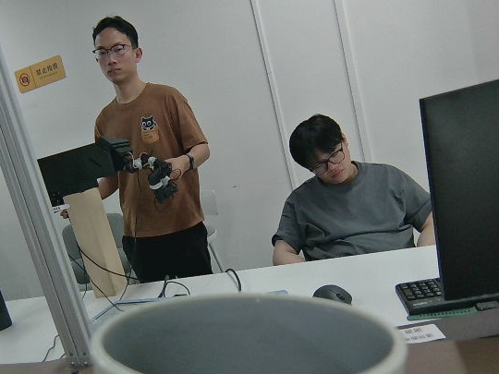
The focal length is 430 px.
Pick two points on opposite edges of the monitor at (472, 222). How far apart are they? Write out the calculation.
True size ~ 31.4 cm
Edge pixels: (458, 89), (481, 295)
Apparent size = sqrt((481 - 458)**2 + (295 - 89)**2) = 207 px
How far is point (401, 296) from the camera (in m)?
0.965
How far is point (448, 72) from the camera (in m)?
2.166
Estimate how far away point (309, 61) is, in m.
2.360
